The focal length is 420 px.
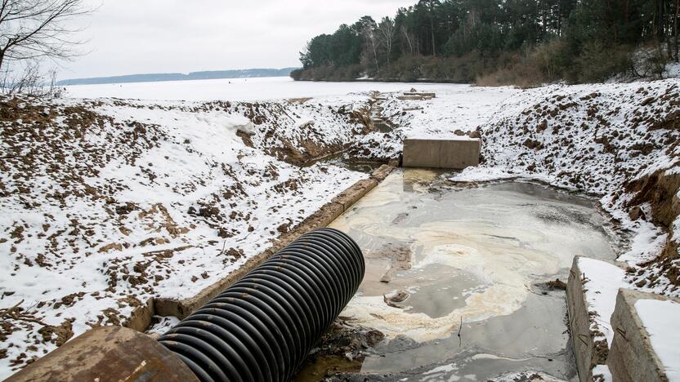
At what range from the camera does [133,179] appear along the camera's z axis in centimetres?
704

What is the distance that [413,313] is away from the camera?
4.86 meters

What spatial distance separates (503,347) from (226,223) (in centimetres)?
470

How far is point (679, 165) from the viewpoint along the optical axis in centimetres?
688

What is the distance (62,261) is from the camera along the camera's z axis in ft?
16.1

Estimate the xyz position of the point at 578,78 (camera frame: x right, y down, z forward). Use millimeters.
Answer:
(16801, -7925, 29547)

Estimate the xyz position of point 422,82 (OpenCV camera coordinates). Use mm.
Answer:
(11353, -14933, 57344)

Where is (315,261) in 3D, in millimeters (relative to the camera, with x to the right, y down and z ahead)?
(-226, 662, 3922)

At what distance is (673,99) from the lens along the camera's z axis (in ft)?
31.6

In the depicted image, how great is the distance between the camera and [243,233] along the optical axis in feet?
22.5

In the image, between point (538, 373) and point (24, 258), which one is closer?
point (538, 373)

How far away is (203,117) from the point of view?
11.0 m

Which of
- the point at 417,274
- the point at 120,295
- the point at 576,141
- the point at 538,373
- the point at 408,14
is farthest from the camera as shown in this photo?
the point at 408,14

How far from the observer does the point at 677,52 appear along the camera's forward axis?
2580cm

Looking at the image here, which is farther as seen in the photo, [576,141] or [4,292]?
[576,141]

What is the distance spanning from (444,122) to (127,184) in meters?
12.9

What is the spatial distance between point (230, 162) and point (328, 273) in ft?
19.7

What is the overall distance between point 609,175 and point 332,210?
646 centimetres

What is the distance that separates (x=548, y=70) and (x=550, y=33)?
16326 millimetres

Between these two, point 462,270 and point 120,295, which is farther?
point 462,270

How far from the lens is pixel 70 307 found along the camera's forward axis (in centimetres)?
432

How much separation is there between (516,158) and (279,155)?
670 cm

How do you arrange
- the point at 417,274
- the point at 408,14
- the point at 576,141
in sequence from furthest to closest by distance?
1. the point at 408,14
2. the point at 576,141
3. the point at 417,274
